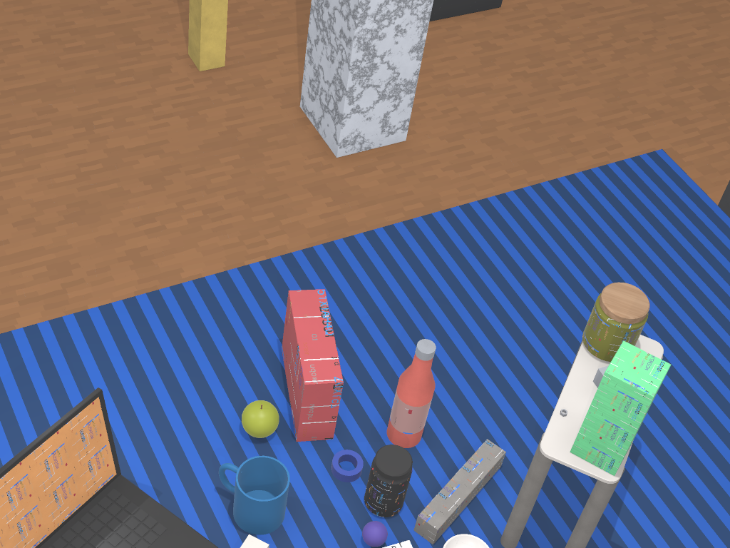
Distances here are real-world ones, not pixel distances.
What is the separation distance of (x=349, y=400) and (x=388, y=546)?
297 mm

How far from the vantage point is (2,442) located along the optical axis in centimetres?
186.6

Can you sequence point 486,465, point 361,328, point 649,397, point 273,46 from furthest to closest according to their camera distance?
point 273,46
point 361,328
point 486,465
point 649,397

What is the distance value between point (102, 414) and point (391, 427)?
1.591ft

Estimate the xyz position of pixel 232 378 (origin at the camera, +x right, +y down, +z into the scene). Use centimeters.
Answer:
(-23.0, 18.1, 201.3)

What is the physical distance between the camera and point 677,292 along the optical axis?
2301 mm

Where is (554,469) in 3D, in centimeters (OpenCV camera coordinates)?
(32.1, 33.0, 196.8)

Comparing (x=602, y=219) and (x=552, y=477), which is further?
(x=602, y=219)

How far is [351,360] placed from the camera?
2.075m

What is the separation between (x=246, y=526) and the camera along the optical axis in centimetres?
179.9

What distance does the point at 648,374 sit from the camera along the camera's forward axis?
1.520 meters

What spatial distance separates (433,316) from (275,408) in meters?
0.398

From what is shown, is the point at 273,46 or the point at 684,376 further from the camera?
the point at 273,46

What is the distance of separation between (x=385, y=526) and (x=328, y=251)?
2.073 ft

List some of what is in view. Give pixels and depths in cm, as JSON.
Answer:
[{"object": "box", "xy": [459, 491], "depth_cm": 185.8}]

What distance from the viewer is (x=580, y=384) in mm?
1733

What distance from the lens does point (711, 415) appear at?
2.093 meters

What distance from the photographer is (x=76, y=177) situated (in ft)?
10.879
